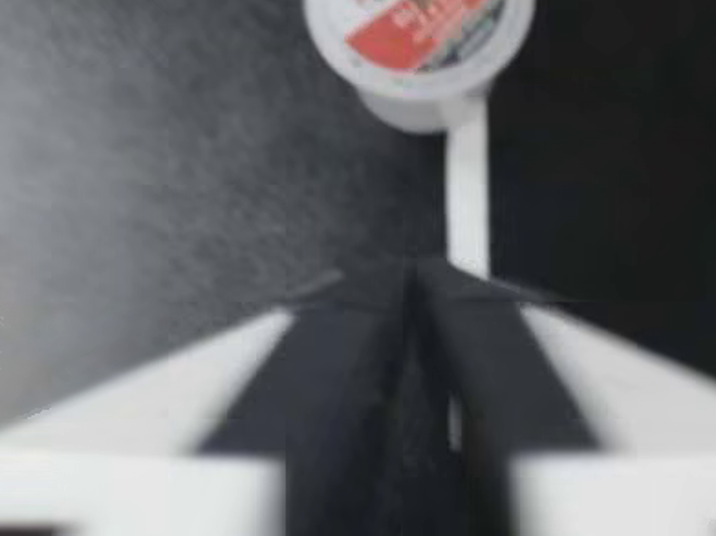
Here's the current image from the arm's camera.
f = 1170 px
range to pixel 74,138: 28.8 cm
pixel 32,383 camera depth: 27.5 cm
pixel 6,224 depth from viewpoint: 28.4 cm
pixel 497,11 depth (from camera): 25.0 cm
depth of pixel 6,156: 28.8 cm
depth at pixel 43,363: 27.6 cm
